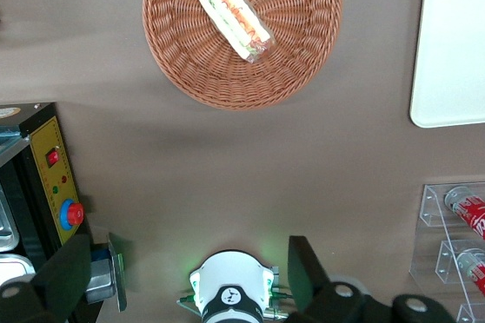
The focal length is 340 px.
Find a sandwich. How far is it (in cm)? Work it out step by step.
Pixel: (234, 16)
Endpoints: (217, 27), (248, 4)
Size in the image = sqrt((248 - 217)^2 + (27 - 4)^2) = 39 px
Real size: about 5.1 cm
Depth = focal length * real size / size in the image = 340 * 5.1 / 39 = 44.5 cm
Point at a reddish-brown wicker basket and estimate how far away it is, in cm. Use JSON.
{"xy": [189, 68], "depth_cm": 56.4}
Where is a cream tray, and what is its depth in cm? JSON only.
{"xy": [457, 51], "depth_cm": 56.0}
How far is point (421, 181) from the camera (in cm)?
66.1
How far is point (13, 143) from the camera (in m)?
0.51
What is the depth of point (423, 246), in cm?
72.3
